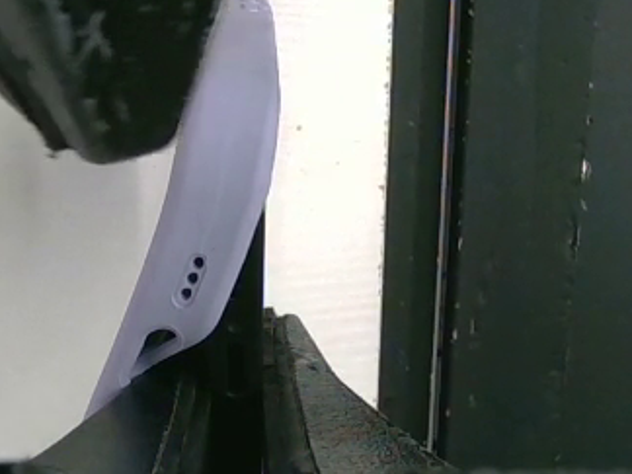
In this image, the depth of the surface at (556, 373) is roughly 38.5 cm.
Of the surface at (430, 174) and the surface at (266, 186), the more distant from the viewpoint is the surface at (430, 174).
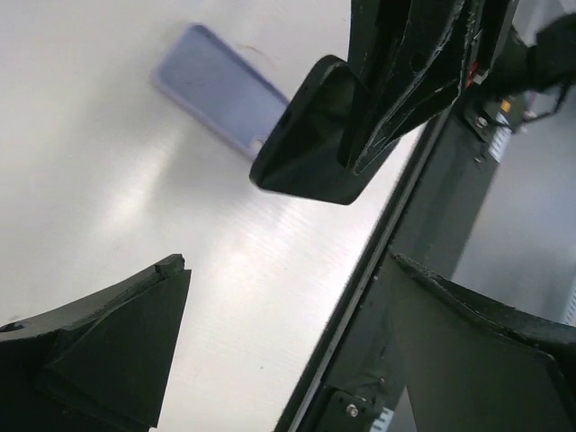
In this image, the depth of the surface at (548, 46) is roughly 45.2 cm.
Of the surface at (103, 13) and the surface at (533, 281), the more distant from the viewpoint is the surface at (533, 281).
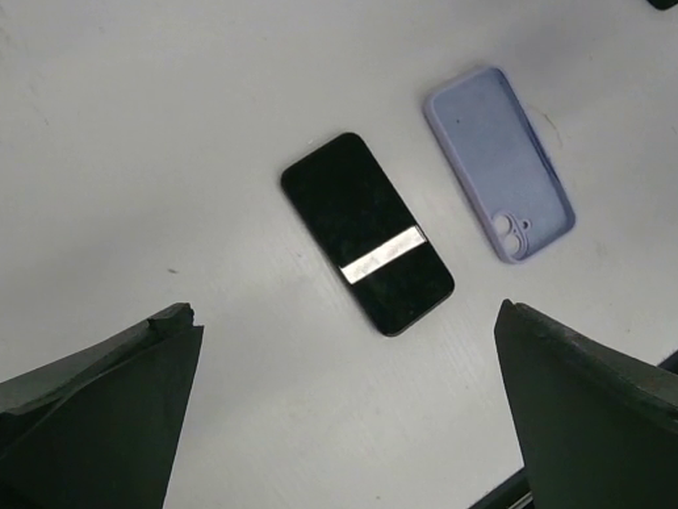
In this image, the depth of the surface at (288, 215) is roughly 37.7 cm.
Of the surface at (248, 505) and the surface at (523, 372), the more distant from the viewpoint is the surface at (248, 505).
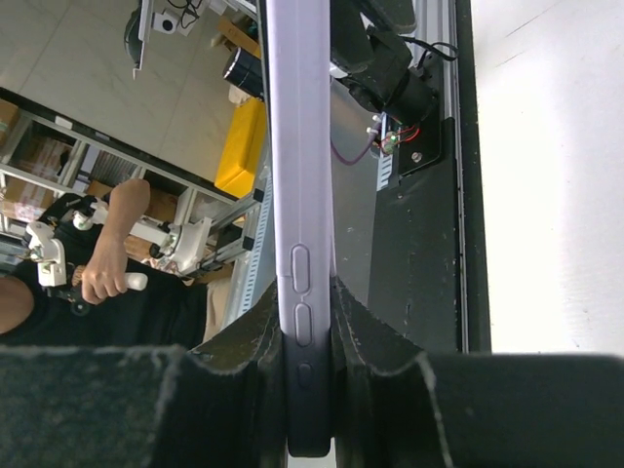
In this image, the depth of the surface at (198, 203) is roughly 266.6 cm.
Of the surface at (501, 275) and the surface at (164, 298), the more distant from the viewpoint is the surface at (164, 298).
